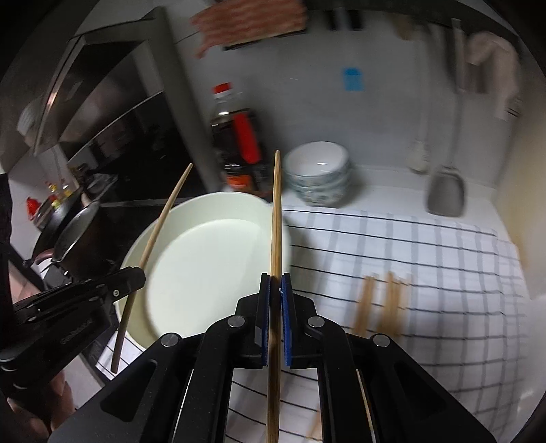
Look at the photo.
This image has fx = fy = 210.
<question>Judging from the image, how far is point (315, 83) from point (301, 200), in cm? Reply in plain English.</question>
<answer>Roughly 22.8 centimetres in a straight line.</answer>
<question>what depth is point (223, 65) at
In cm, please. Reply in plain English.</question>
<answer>Maybe 31.8 centimetres.</answer>
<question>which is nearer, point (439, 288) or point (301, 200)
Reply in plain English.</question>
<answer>Point (439, 288) is closest.</answer>
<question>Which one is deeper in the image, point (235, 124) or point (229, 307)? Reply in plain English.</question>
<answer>Point (235, 124) is the more distant one.</answer>
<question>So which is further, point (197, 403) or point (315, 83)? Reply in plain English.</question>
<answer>Point (315, 83) is further.</answer>
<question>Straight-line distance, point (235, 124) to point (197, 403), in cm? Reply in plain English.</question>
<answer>They're about 36.6 centimetres apart.</answer>
